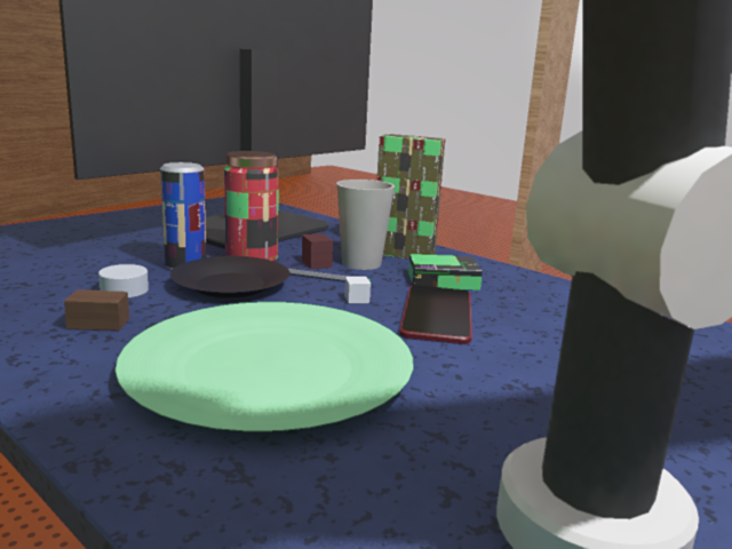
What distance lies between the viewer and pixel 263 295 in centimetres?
75.5

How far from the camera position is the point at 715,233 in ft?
0.935

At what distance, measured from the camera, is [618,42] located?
0.276 m

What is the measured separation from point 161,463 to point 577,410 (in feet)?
0.896

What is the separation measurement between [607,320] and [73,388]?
1.380ft

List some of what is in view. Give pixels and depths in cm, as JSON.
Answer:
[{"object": "cylinder", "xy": [125, 279], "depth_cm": 71.7}, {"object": "monitor", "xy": [214, 85], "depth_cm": 92.1}, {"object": "box", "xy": [445, 271], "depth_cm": 80.4}, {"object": "jar", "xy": [251, 205], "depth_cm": 82.6}]

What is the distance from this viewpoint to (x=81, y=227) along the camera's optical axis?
1.011 meters

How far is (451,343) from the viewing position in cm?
64.9

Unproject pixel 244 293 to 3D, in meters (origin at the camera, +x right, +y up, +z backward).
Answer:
(-0.141, -0.022, -0.737)

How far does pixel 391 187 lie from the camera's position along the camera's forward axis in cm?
85.6

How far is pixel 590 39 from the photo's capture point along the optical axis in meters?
0.290

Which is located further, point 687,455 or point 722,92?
point 687,455

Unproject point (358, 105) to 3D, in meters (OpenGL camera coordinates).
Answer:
(-0.014, 0.315, -1.189)

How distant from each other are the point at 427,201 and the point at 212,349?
0.416 meters

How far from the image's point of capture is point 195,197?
79.8cm

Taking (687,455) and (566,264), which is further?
(687,455)

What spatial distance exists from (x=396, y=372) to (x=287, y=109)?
63.1 cm
